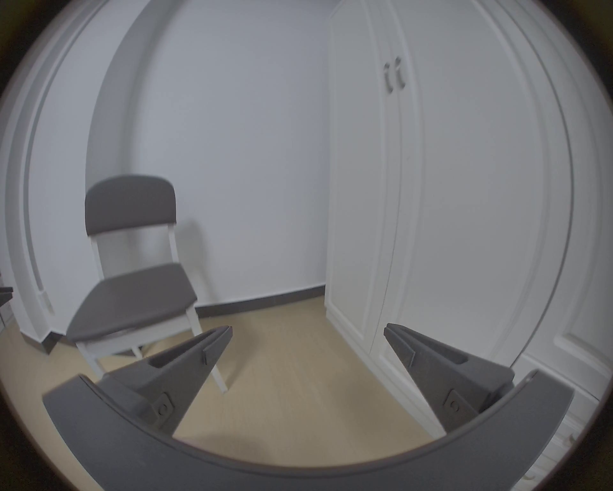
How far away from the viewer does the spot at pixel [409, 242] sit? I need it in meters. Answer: 0.395 meters
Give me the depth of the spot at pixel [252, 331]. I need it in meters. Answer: 0.805 meters
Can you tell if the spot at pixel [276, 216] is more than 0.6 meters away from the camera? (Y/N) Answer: Y
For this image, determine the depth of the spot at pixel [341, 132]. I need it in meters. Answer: 0.595 meters
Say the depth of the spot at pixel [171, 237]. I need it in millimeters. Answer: 580 millimeters
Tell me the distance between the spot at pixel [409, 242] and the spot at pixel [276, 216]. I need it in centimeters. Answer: 68.1 centimeters
